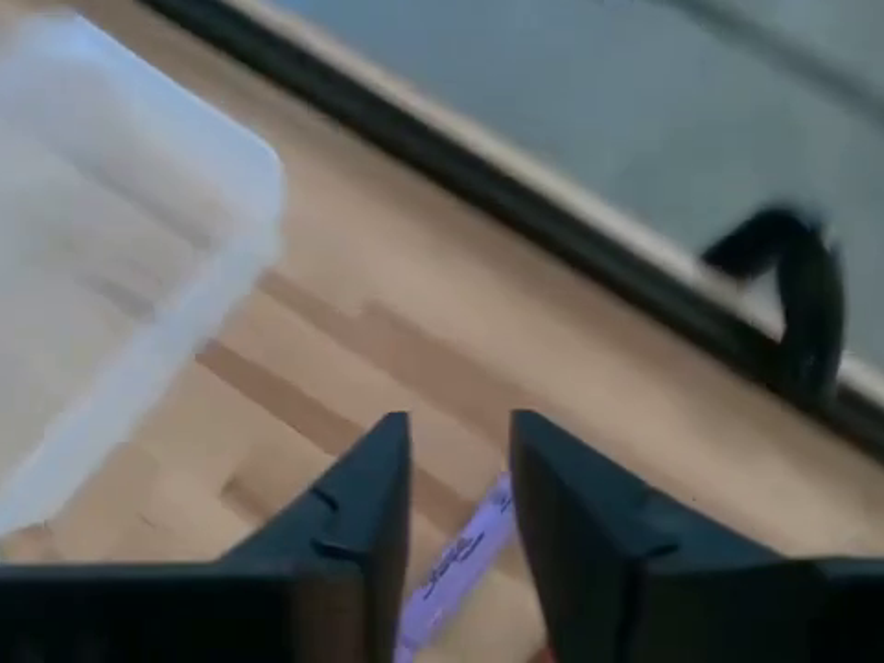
How far does the hand need to go straight ahead to be even with the purple marker (inches)? Leave out the unit.
=> 4.3
L/R offset to the purple marker from the tips (inches)? Leave out the unit. Positive means left.
=> -0.6
vertical offset of the purple marker from the tool axis in the gripper frame (inches)? Leave out the unit. Use signs: + is down.
=> +4.9
